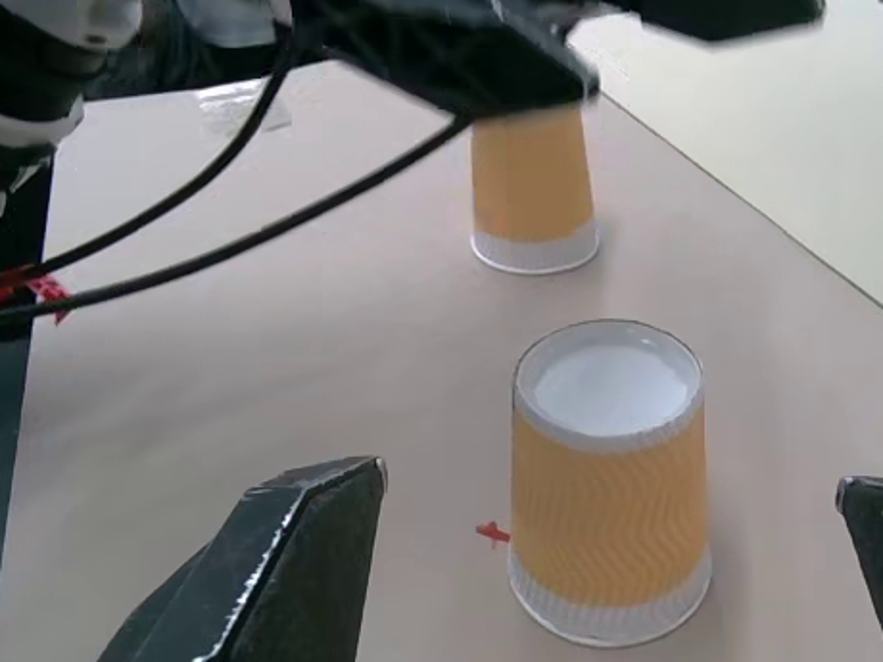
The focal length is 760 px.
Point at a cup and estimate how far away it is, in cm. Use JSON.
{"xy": [609, 551], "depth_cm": 21.3}
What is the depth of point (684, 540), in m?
0.223
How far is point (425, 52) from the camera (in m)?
0.132
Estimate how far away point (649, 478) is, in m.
0.202
